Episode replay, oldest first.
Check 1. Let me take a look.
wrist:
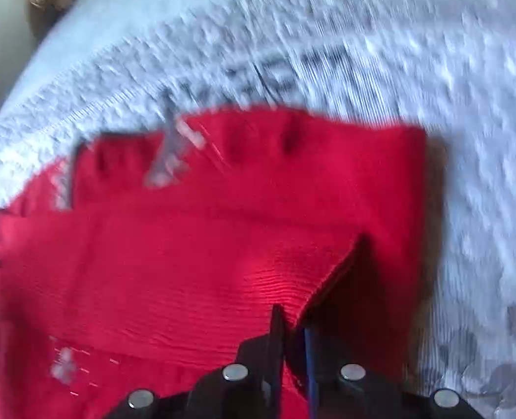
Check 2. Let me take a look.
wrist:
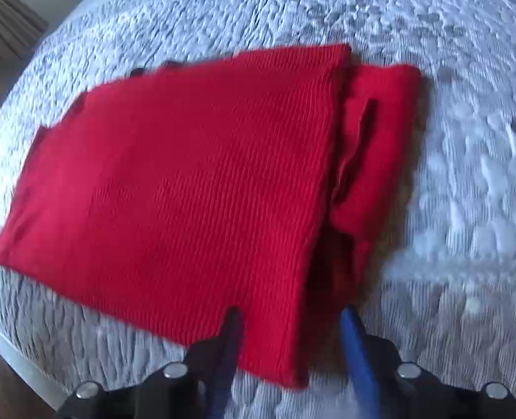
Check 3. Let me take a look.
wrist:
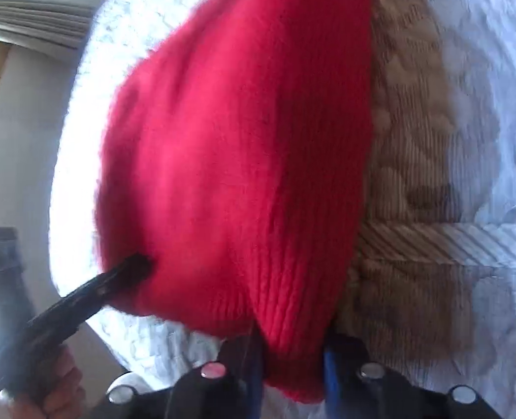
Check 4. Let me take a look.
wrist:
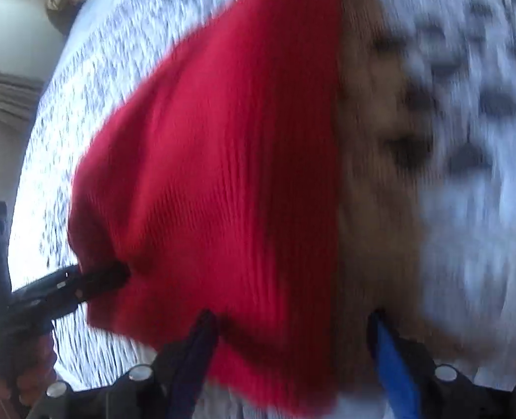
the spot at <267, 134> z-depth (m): 0.130
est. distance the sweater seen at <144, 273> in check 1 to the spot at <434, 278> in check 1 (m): 0.168
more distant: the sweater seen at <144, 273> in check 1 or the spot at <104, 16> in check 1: spot at <104, 16> in check 1
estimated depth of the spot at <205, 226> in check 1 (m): 0.177
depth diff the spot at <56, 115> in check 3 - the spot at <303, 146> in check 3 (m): 0.874
